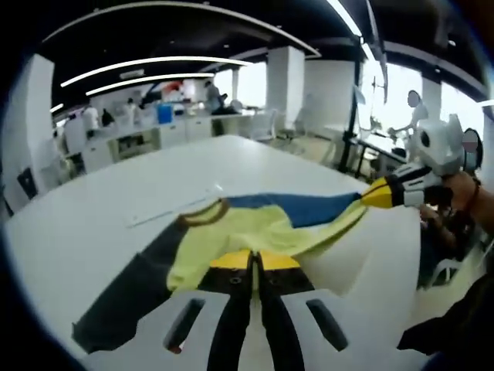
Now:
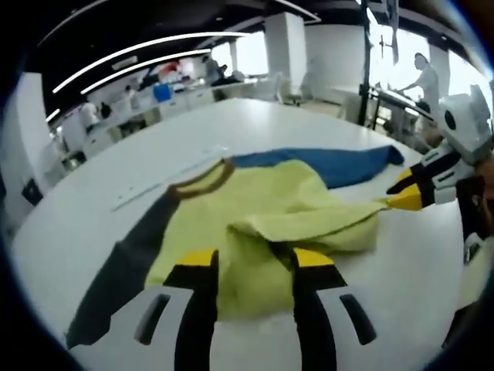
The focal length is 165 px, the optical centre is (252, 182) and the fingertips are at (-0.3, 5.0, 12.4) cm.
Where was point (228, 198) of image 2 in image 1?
[225, 229]
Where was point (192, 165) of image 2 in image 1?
[196, 199]
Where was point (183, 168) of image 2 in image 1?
[188, 201]
